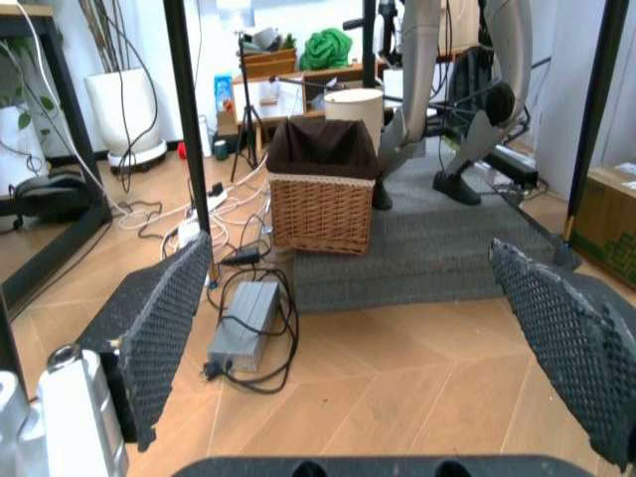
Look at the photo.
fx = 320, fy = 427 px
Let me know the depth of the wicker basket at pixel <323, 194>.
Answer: It's about 92 centimetres away.
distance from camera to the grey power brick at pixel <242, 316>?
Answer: I'd say 93 centimetres.
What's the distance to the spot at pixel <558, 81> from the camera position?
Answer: Estimated at 142 centimetres.
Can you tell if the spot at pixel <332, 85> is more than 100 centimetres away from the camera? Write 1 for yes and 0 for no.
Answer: 1
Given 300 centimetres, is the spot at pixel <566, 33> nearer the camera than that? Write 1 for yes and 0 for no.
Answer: 1
